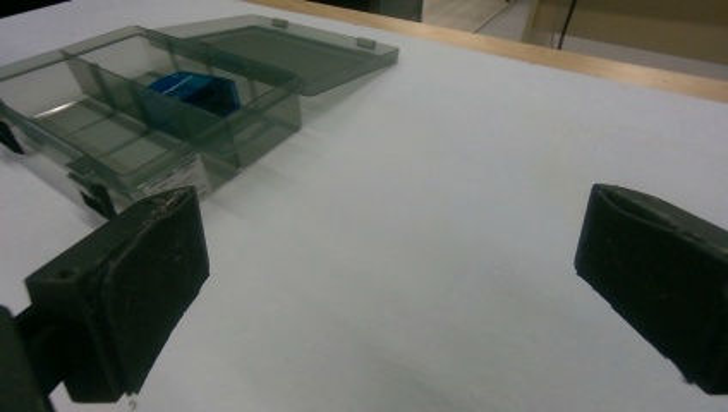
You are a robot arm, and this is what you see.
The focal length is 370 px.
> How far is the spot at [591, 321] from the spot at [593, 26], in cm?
About 142 cm, straight-line.
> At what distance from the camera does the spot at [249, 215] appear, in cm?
Roughly 21 cm from the viewpoint.
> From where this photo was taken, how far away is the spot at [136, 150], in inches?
10 in or so.
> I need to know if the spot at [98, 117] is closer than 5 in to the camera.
No.
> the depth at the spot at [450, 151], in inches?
Roughly 10 in.
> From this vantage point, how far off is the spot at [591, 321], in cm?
The spot at [591, 321] sits about 16 cm away.
